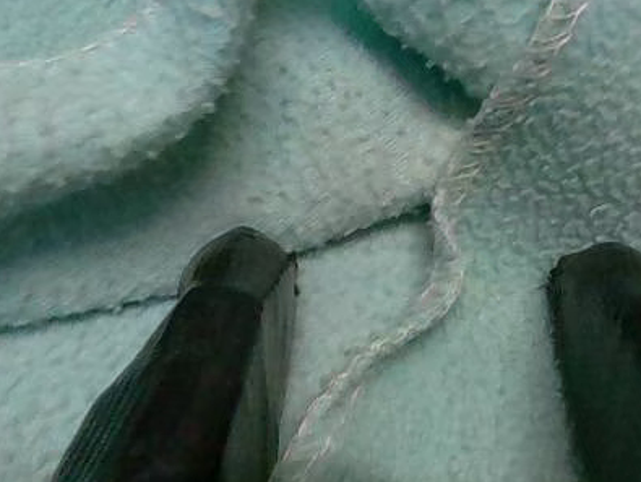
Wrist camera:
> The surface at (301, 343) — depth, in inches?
It's roughly 3.7 in from the lens.
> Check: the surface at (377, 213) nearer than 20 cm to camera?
yep
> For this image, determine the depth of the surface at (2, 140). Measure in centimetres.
Somewhere near 7.8 cm.
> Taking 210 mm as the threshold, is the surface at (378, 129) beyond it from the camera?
nope
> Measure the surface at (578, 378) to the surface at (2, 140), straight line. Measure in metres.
It comes to 0.077 m.
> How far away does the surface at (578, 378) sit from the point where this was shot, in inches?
The camera is 3.4 in from the surface at (578, 378).
